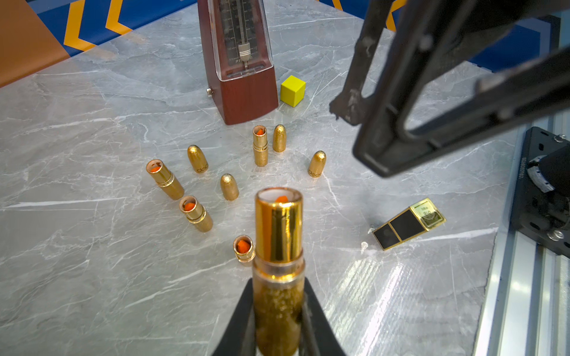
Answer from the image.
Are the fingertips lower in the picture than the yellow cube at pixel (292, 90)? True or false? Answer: True.
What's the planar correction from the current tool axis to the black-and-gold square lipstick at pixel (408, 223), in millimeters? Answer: It's 119 millimeters right and 32 millimeters down.
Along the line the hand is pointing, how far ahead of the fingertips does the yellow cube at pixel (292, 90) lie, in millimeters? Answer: 271 millimeters from the fingertips.
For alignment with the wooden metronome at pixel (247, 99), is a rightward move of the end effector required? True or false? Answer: False.
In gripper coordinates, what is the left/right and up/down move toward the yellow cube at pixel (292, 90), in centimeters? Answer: Move the gripper 2.2 centimeters right and 5.6 centimeters up.
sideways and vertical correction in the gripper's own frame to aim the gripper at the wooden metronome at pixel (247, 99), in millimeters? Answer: You'd move 46 millimeters left and 49 millimeters up.
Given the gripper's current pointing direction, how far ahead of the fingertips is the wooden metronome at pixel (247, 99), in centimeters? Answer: Estimated 24.0 centimeters.
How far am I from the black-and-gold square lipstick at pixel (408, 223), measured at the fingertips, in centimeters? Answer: About 14.7 centimeters straight-line.
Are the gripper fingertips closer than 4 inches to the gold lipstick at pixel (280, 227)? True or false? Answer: True.
